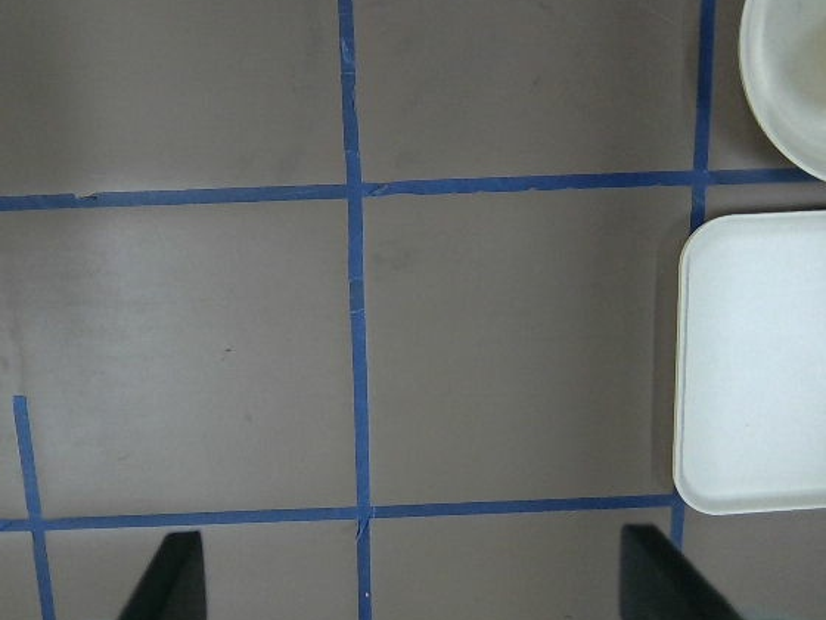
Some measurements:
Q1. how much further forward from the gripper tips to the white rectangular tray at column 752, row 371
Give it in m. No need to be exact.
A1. 0.34 meters in the pointing direction.

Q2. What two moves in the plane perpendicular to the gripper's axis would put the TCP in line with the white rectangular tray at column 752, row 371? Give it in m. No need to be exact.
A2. The alignment correction needed for the white rectangular tray at column 752, row 371 in the end effector's frame is 0.27 meters right and 0.03 meters down.

